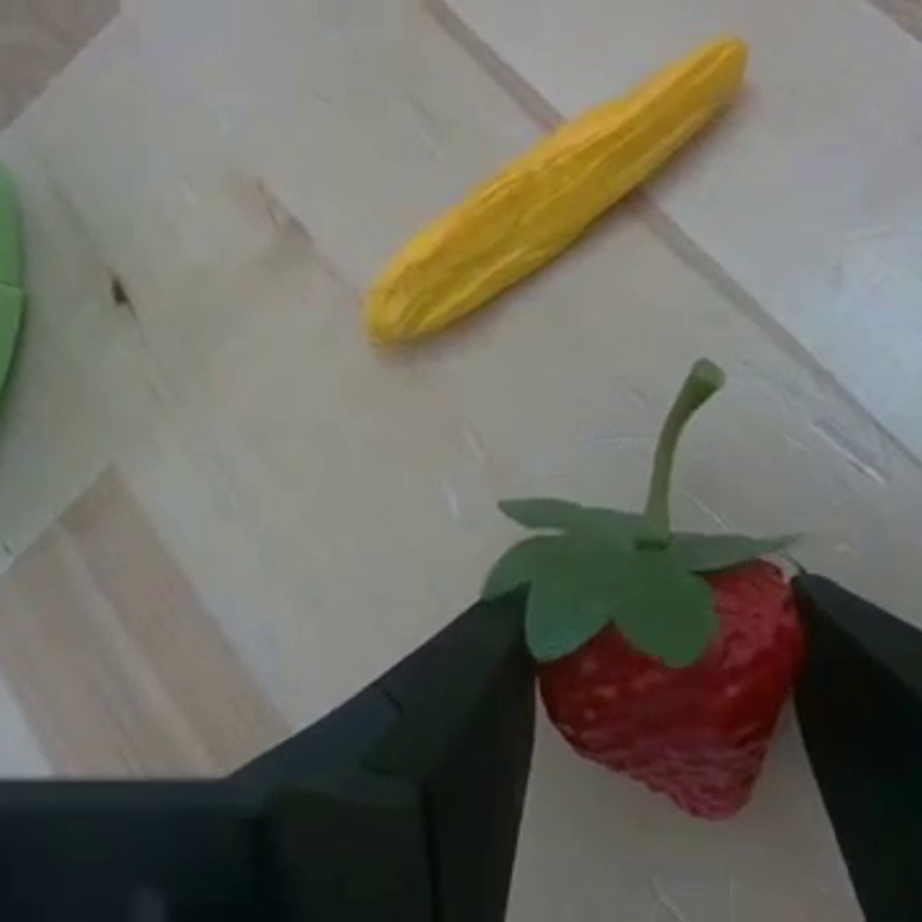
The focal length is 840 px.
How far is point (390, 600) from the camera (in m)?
0.127
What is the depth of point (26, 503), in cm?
14.7
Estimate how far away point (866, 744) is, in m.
0.082
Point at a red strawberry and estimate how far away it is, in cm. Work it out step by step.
Position in the image: (674, 726)
Opposite edges: (598, 759), (802, 650)
Size in pixels = √((802 - 598)² + (759 - 650)²) = 231 px
Physical size ≈ 2.7 cm
Depth = focal length × physical size / size in pixels = 840 × 2.7 / 231 = 9.8 cm
